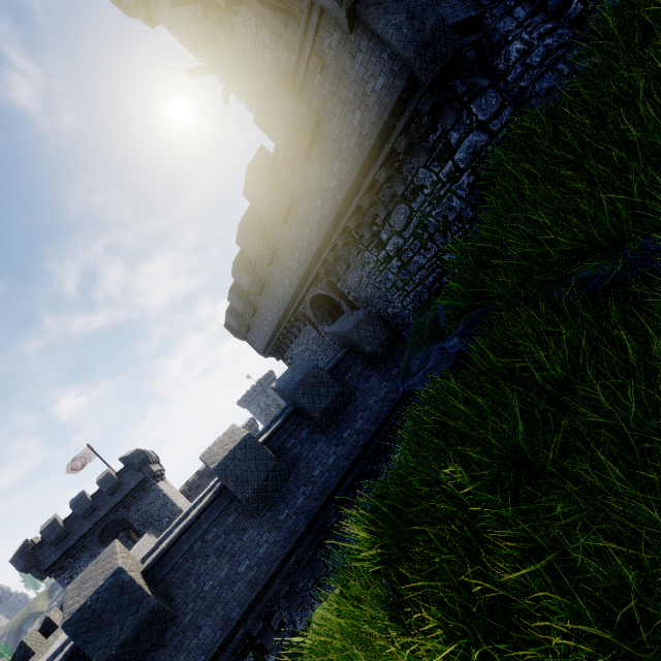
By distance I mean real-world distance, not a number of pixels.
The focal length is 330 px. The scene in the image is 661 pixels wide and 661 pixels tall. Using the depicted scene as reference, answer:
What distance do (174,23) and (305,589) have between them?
24.6 m

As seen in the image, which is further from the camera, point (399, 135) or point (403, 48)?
point (399, 135)

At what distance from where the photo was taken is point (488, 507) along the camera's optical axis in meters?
3.39

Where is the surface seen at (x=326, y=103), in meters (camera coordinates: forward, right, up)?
(8.23, -0.09, 5.64)

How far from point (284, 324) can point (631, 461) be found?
16.5m

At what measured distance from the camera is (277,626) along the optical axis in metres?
8.91

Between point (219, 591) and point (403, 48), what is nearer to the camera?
point (403, 48)

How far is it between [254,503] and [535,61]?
486 inches

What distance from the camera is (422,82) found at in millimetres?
6602

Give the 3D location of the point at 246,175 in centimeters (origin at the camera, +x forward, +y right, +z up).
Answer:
(1120, -285, 527)

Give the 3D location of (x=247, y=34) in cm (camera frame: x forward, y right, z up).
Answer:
(1416, -356, 1268)

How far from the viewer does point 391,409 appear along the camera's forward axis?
11727mm

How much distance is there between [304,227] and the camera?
1185cm

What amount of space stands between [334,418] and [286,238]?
23.3 feet

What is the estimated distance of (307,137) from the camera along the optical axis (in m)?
8.89

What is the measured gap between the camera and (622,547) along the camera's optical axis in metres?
2.43

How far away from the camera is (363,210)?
10.3 meters

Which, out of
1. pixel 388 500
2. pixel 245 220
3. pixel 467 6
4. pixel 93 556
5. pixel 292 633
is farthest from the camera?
pixel 93 556

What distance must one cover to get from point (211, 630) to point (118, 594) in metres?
2.42

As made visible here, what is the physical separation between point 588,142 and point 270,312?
51.8 feet

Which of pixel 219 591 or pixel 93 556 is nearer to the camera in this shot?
pixel 219 591

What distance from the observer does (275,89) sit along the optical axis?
8.32m

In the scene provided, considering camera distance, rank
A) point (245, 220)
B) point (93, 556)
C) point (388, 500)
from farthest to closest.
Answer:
point (93, 556)
point (245, 220)
point (388, 500)
